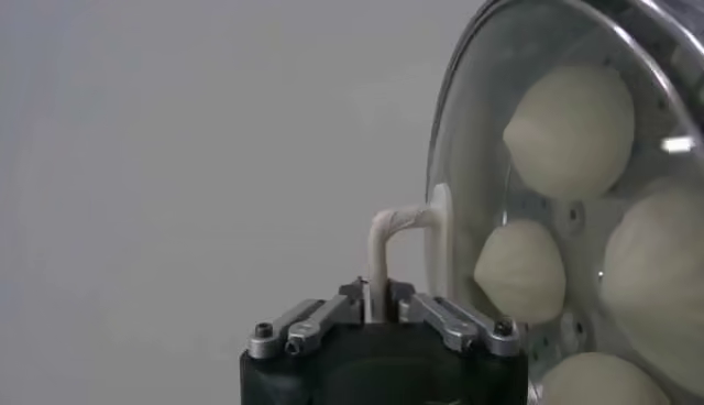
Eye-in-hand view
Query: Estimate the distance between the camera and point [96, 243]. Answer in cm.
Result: 45.2
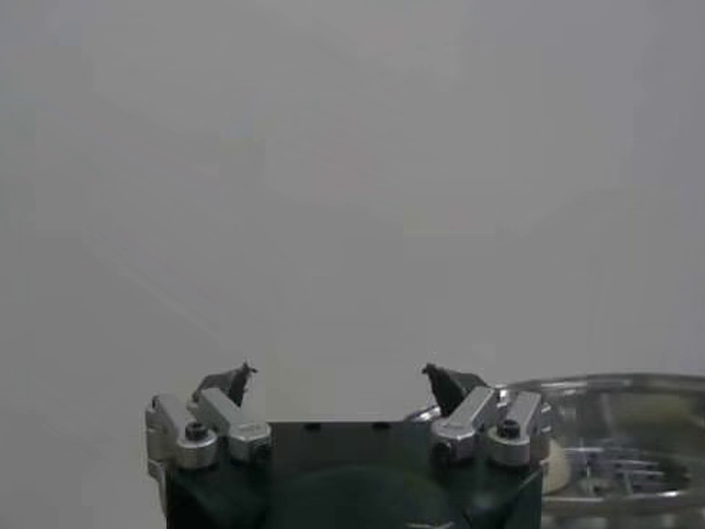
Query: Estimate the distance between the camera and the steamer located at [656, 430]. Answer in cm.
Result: 44.9
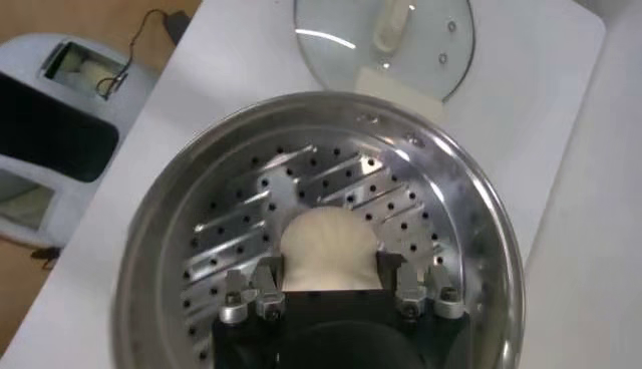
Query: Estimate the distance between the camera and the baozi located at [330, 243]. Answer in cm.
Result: 22.4
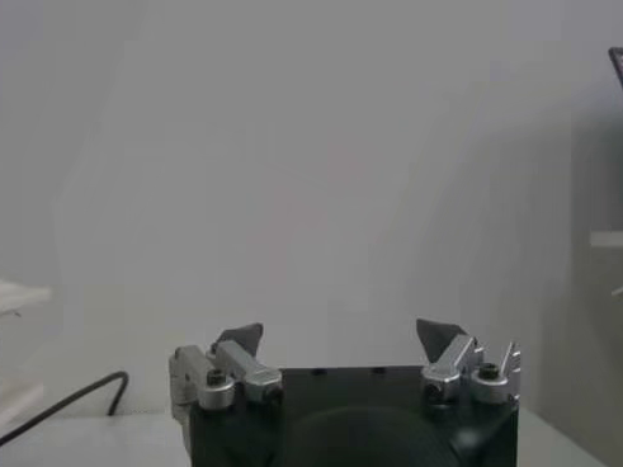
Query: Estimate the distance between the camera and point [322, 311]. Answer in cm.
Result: 54.3
